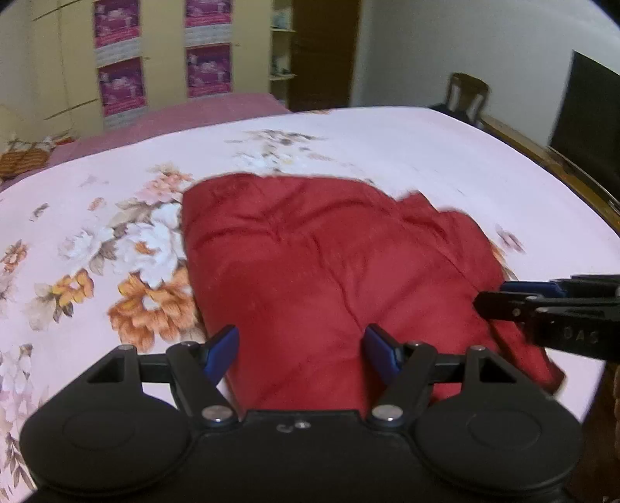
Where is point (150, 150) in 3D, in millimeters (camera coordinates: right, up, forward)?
(-318, 233, 504)

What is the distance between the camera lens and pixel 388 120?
2.320 feet

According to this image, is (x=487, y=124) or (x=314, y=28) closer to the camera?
(x=487, y=124)

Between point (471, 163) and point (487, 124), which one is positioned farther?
point (487, 124)

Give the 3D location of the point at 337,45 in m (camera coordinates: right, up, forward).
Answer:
(0.375, 2.439, 2.537)

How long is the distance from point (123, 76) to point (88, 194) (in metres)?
2.12

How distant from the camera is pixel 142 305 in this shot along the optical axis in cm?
23.9

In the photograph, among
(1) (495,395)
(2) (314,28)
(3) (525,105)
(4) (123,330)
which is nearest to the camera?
(1) (495,395)

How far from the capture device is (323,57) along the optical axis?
2598 mm

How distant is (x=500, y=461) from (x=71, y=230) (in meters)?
0.47

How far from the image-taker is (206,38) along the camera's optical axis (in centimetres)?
170.5

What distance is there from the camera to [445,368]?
8.7 cm

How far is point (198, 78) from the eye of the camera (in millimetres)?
1920

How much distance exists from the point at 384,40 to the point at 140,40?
2.42 meters

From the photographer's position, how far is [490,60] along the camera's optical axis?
144.9cm

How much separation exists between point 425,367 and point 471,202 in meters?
0.44

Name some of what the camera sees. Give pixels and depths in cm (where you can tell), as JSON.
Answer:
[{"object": "floral bedsheet", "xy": [116, 240], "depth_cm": 30.2}, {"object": "dark red garment", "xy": [310, 263]}, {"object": "dark screen", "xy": [589, 124]}]

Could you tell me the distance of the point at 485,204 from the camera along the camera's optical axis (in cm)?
42.1
